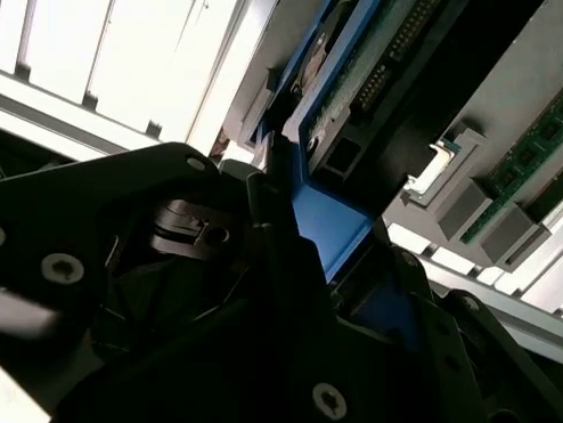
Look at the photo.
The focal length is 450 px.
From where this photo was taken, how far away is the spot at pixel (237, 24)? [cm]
About 24.2 cm
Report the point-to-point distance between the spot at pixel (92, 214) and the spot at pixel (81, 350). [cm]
About 2.4 cm
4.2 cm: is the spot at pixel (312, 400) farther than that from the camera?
Yes
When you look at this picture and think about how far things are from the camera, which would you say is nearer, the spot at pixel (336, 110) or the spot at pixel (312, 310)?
The spot at pixel (312, 310)
